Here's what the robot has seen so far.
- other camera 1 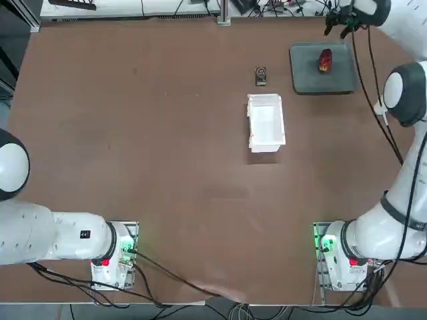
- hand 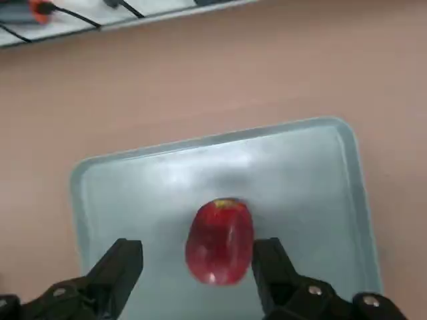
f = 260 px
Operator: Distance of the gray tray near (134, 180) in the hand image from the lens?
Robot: ~32.6 centimetres
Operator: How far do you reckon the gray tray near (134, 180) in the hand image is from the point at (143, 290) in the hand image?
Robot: ~14.0 centimetres
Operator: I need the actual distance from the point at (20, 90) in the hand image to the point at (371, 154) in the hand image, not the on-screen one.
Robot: ~45.5 centimetres
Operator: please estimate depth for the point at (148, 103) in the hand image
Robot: ~32.8 centimetres
